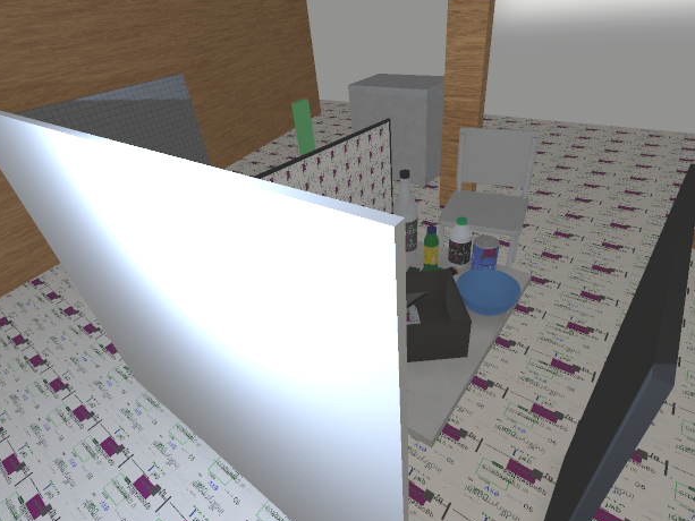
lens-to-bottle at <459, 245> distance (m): 1.184
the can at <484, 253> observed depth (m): 1.134
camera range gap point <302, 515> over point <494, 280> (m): 0.168
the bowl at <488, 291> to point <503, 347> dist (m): 1.014
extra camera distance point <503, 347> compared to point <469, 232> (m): 0.803
